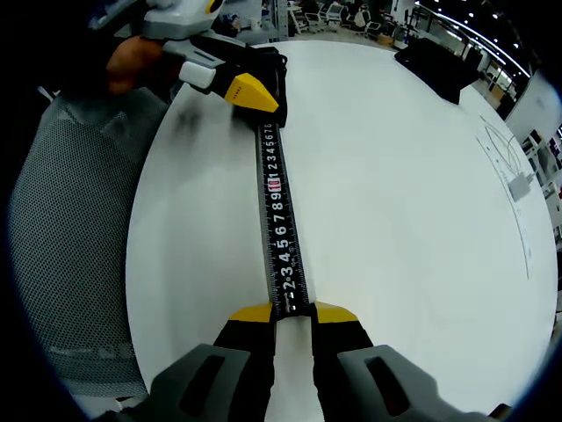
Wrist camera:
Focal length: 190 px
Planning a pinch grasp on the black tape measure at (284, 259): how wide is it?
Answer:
23 mm or so.
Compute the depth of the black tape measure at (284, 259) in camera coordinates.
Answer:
Looks like 124 mm.
